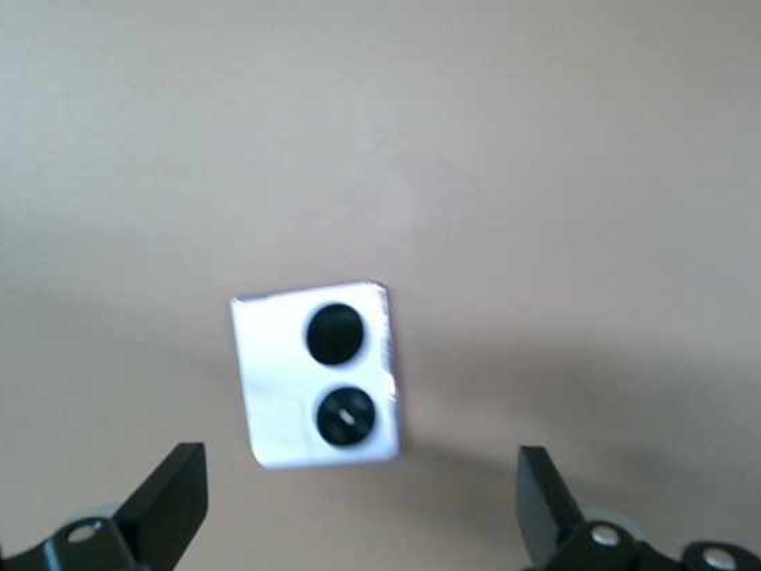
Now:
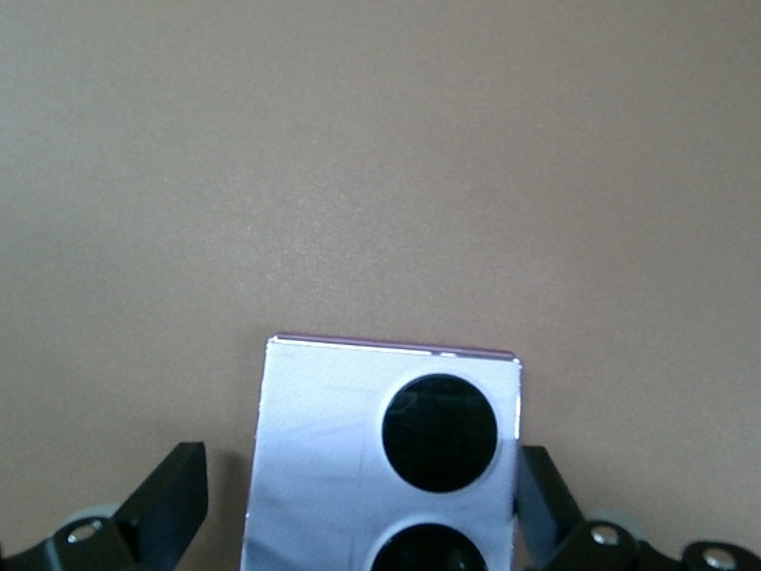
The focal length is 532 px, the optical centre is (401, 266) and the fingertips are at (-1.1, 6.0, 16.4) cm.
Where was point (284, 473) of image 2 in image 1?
[257, 373]
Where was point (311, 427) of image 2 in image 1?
[266, 346]
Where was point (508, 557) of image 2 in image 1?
[388, 396]
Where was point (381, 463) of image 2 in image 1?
[306, 357]
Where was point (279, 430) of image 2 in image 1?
[248, 351]
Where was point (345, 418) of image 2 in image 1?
[280, 336]
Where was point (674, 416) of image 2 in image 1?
[490, 296]
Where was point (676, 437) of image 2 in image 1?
[493, 308]
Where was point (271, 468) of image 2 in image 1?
[250, 372]
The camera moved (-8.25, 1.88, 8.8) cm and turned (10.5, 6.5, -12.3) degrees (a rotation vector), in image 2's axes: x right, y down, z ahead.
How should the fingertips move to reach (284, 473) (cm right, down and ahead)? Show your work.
Same point in image 1: (257, 373)
Lens distortion: small
With the camera's turn undone = (257, 373) rotated by (-10.5, -6.5, 12.3) degrees = (148, 442)
Parallax in x = 148 - 284 = -136 px
Pixels from centre = 148 - 401 = -253 px
Depth = (focal length × move right - pixels from centre × move ahead) / parallax = (532 × (-8.25) - (-253) × 8.8) / (-136) = (-4389 - (-2226.4)) / (-136) = -2162.6 / (-136) = 15.9 cm
Right of the camera = (x - centre x) × depth / focal length = (284 - 401) × 15.9 / 532 = -3.5 cm
Down from the camera = (y - centre y) × depth / focal length = (473 - 266) × 15.9 / 532 = 6.2 cm
From the fingertips = (right, down, depth) - fingertips = (-3.5, 6.2, 15.9) - (-1.1, 6.0, 16.4) = (-2.4, 0.2, -0.5) cm
Would the fingertips close on that exact spot? maybe
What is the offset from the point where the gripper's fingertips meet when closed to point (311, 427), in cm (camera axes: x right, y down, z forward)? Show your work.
Same point in image 1: (266, 346)
Lens distortion: small
With the camera's turn undone = (266, 346) rotated by (-10.5, -6.5, 12.3) degrees = (166, 414)
Parallax in x = 166 - 311 = -145 px
Pixels from centre = 166 - 401 = -235 px
Depth = (focal length × move right - pixels from centre × move ahead) / parallax = (532 × (-8.25) - (-235) × 8.8) / (-145) = (-4389 - (-2068)) / (-145) = -2321 / (-145) = 16.0 cm
Right of the camera = (x - centre x) × depth / focal length = (311 - 401) × 16.0 / 532 = -2.7 cm
Down from the camera = (y - centre y) × depth / focal length = (427 - 266) × 16.0 / 532 = 4.8 cm
From the fingertips = (right, down, depth) - fingertips = (-2.7, 4.8, 16.0) - (-1.1, 6.0, 16.4) = (-1.6, -1.2, -0.4) cm
Would the fingertips close on that exact spot? maybe
